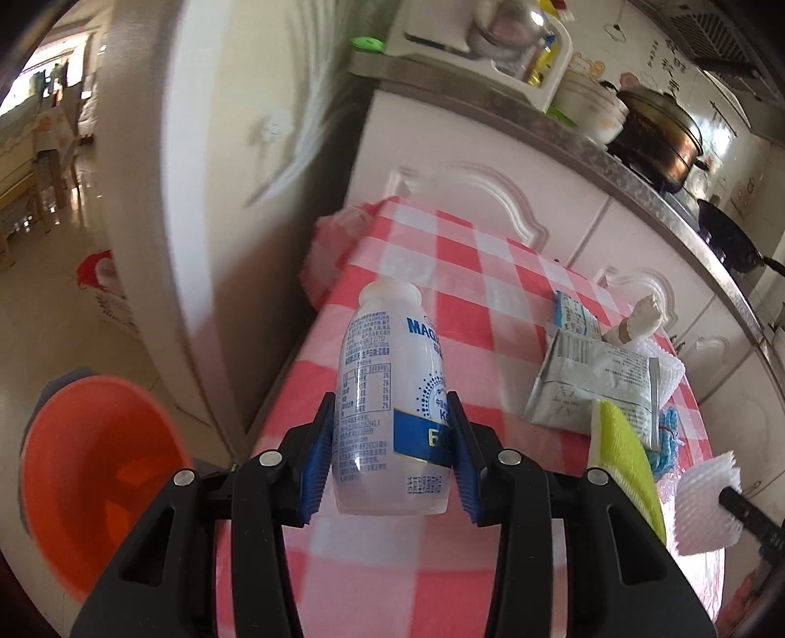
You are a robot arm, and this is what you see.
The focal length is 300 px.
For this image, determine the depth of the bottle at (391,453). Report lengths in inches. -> 3.2
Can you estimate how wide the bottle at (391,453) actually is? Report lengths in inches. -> 1.5
